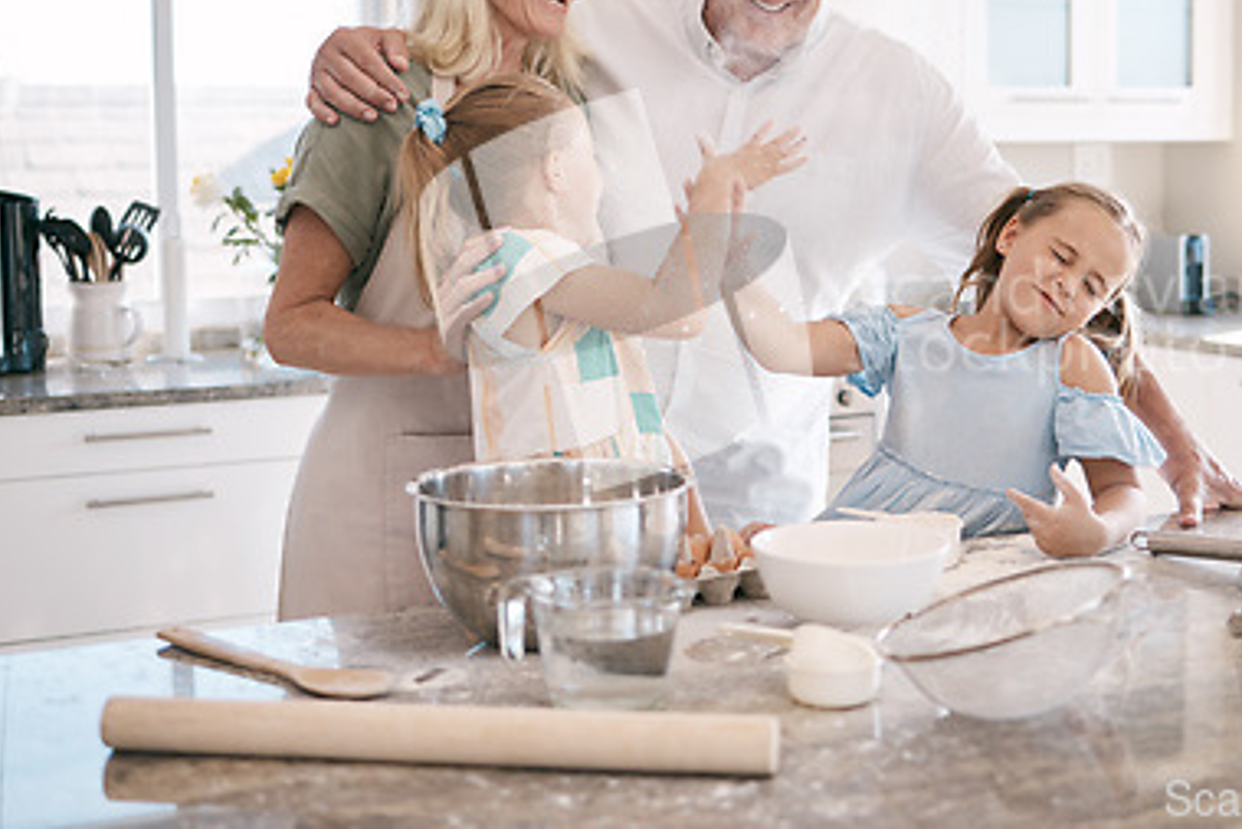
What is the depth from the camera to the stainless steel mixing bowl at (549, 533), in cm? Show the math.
Edges: (418, 552), (684, 536)
Actual size parallel to the image plane ~ 20.3 cm
Apparent size = sqrt((684 - 418)**2 + (552 - 536)**2) = 266 px
Focal length ~ 1660 px
Depth = focal length * actual size / apparent size = 1660 * 20.3 / 266 = 126.7 cm
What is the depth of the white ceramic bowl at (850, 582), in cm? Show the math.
Edges: (754, 562), (950, 562)
Actual size parallel to the image plane ~ 15.6 cm
Apparent size = 950 - 754 = 196 px
Depth = focal length * actual size / apparent size = 1660 * 15.6 / 196 = 132.1 cm
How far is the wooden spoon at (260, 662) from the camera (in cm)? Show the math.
Edges: (156, 636), (397, 690)
Actual size parallel to the image plane ~ 18.3 cm
Apparent size = sqrt((397 - 156)**2 + (690 - 636)**2) = 247 px
Depth = focal length * actual size / apparent size = 1660 * 18.3 / 247 = 123.0 cm
